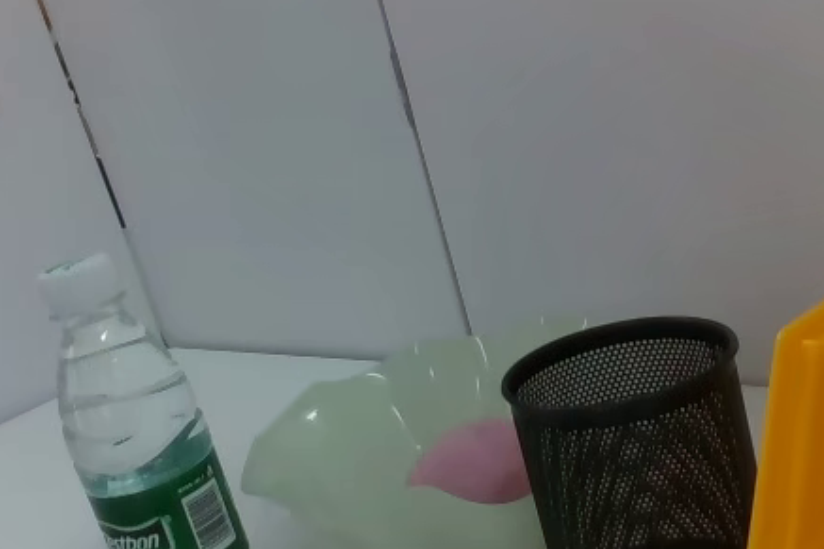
**If air were blown at the bottle @ (134, 427) from the outside inward toward the photo's middle, which way would the bottle @ (134, 427) be pushed, right or left?**
right

**Splitting the image down the middle, would the right piece hold more or less of the bottle @ (134, 427) than the left piece?**
less

**On a crowded shelf, which would be harder to squeeze into a gap, the bottle @ (134, 427) or the cap @ (76, 285)?**
the bottle

**From one position equally far from both, which of the cap @ (76, 285) or the bottle @ (134, 427) would only fit entirely in the frame at a wider zoom?**
the bottle

